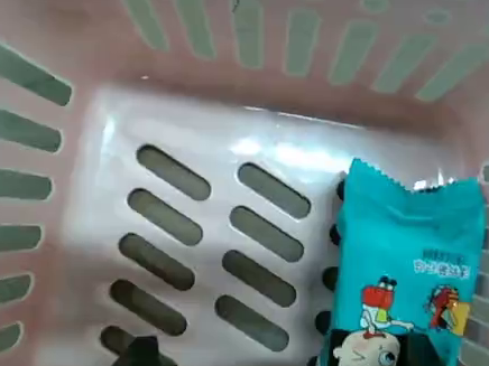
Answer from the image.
Give the straight-line distance between the teal packet located at (398, 321) and the tool tip. Answer in centimeters.
4.2 centimetres.
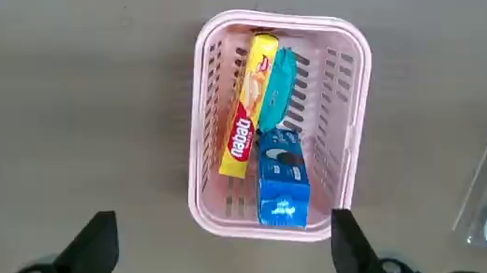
Give the straight-line distance between the basket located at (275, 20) and the tool tip. Answer in centimeters.
27.6 centimetres.
